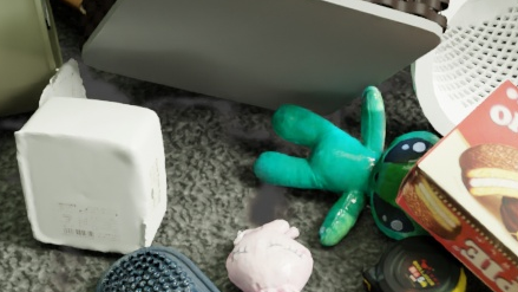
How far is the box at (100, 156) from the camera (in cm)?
84.5
